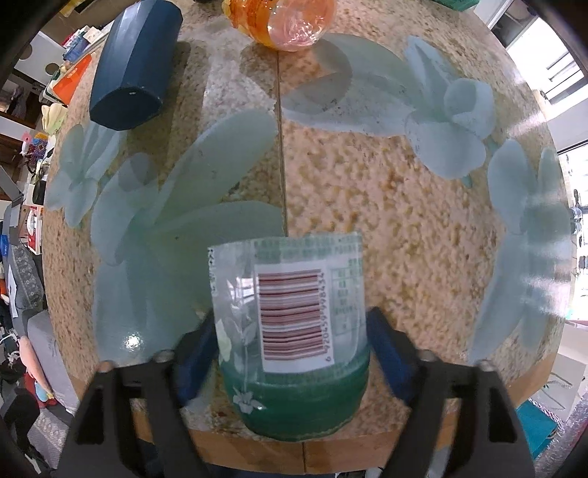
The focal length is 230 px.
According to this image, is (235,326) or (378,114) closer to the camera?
(235,326)

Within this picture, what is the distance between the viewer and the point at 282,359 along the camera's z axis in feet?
0.247

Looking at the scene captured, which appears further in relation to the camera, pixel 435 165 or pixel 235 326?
pixel 435 165

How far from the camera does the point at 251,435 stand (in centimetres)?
12.6

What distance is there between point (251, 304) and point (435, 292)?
0.353 feet

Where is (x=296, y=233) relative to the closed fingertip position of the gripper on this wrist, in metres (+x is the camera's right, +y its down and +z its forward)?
(-0.001, -0.046, -0.008)

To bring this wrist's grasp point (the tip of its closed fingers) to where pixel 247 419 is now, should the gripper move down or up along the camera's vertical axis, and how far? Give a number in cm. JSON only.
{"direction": "down", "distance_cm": 3.8}

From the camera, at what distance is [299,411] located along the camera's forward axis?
72mm

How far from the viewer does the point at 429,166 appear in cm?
11.5

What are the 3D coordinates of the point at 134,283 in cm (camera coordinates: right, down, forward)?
(-11.5, 2.3, 12.9)

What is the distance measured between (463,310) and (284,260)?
125 mm

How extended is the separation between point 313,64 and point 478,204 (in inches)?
5.84

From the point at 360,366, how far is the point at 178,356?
75mm

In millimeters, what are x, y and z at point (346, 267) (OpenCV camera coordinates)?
(19, 6, 87)

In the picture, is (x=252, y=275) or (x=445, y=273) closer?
(x=252, y=275)

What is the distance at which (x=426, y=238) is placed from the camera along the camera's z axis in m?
0.116

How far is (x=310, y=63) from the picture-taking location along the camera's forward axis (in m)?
0.117

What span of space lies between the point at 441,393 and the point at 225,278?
0.089m

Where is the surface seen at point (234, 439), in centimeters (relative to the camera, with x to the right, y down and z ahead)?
(-5.0, 15.0, 12.7)

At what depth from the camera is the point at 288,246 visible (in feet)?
0.260

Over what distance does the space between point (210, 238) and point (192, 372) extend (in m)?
0.077

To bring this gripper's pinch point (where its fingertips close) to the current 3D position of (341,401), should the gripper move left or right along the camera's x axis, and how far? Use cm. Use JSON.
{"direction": "right", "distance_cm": 1.8}

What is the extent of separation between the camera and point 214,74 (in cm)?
12.2

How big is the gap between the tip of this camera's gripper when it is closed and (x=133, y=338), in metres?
0.131

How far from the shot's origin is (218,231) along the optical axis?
124 millimetres
